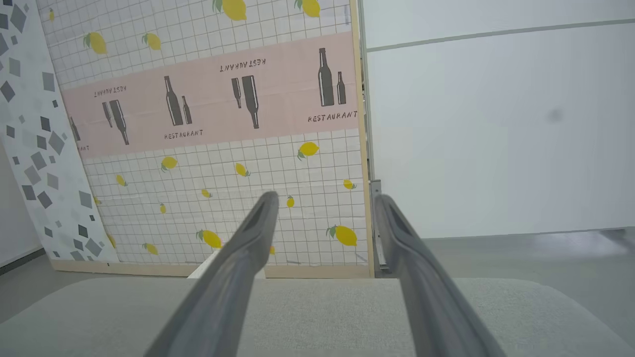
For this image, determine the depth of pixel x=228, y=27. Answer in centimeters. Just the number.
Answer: 84
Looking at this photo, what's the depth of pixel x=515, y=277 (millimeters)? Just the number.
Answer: 903
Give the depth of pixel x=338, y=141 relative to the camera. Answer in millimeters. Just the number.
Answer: 875
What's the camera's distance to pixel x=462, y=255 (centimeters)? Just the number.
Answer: 109
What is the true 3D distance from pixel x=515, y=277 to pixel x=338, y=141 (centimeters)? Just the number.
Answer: 84
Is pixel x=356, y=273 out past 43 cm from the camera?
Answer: yes
